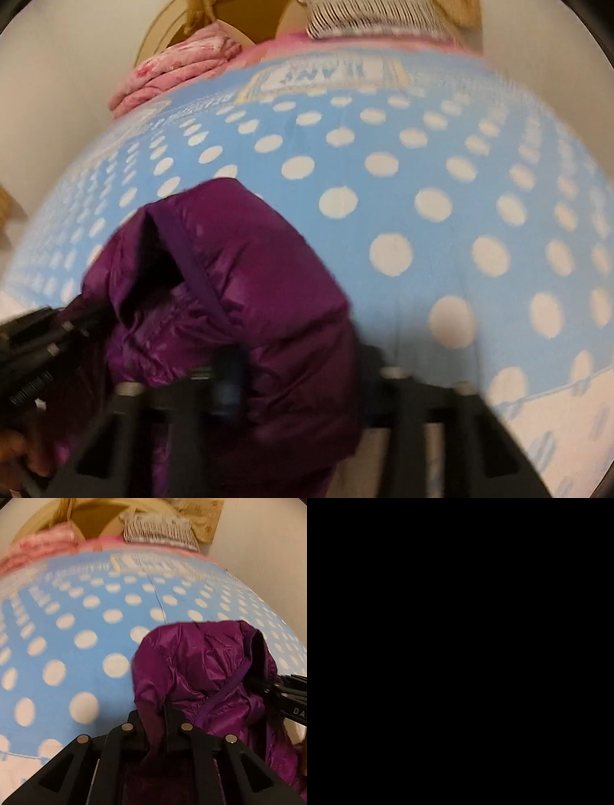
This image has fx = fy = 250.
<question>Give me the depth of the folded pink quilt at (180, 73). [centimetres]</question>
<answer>64.7 centimeters</answer>
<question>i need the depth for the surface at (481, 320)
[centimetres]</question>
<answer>10.3 centimeters</answer>
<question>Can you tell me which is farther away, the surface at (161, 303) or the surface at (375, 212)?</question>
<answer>The surface at (375, 212)</answer>
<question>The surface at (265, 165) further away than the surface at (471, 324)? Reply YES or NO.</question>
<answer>YES</answer>
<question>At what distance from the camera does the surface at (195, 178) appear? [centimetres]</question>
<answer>22.2 centimeters</answer>
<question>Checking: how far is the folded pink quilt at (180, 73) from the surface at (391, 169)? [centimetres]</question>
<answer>91.6 centimeters</answer>
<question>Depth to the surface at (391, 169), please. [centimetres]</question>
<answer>17.8 centimeters</answer>
